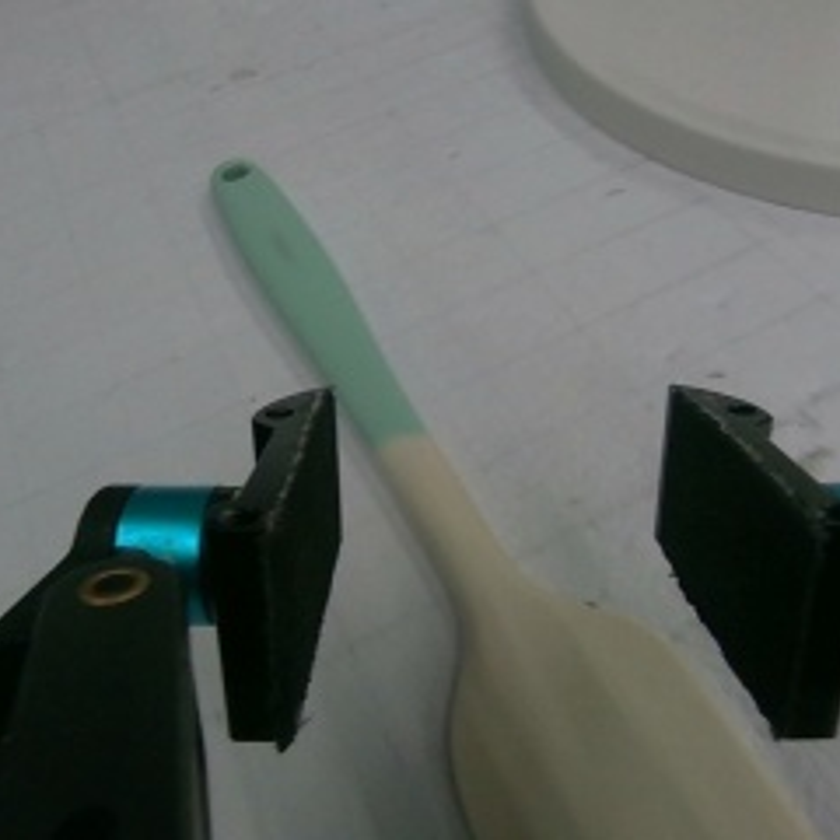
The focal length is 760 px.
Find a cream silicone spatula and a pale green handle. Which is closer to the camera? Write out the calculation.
Cream silicone spatula: pixel (600, 754), depth ≈ 11.1 cm
Pale green handle: pixel (285, 257), depth ≈ 18.1 cm
Depths: 11.1 < 18.1
Answer: cream silicone spatula
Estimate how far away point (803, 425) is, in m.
0.141
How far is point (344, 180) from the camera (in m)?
0.200
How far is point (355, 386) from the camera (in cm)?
15.6
